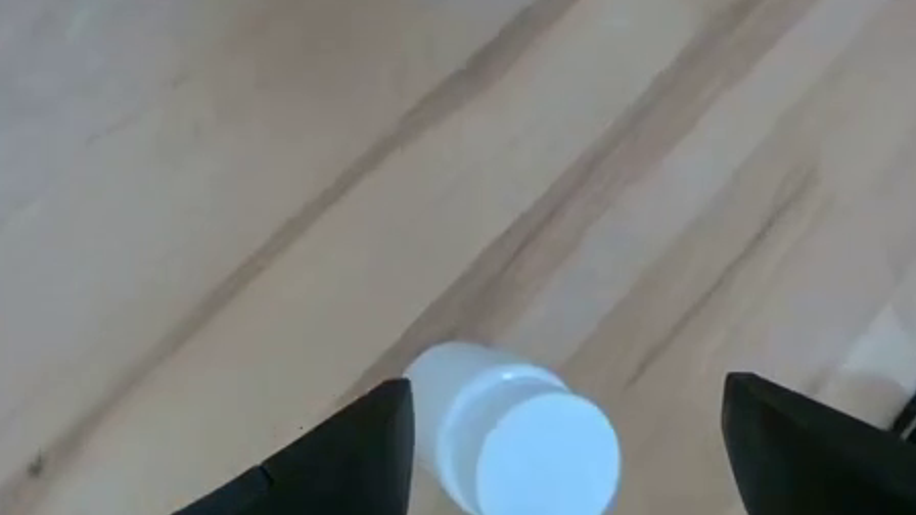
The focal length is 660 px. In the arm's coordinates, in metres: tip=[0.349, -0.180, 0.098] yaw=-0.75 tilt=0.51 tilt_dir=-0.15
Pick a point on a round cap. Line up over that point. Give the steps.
Round cap: pixel (551, 454)
Going straight down, the gripper lands at: (401, 323)
Error right in the picture ≈ 0.013 m
Error up in the picture ≈ -0.021 m
Picture right, in the arm's axes = (cos(yaw), sin(yaw)) = (cos(-0.75), sin(-0.75)) = (0.732, -0.682)
Picture up, in the arm's axes = (-sin(yaw), cos(yaw)) = (0.682, 0.732)
Move = error right * picture right + error up * picture up = 0.013 * (0.732, -0.682) + (-0.021) * (0.682, 0.732) = (-0.005, -0.024) m
Goal = tip + move = (0.349, -0.180) + (-0.005, -0.024) = (0.344, -0.204) m
Distance to move = sqrt((-0.005)^2 + (-0.024)^2) = 0.025 m
Lined up to begin with (within 0.02 m)? 0.025 >= 0.02, so no
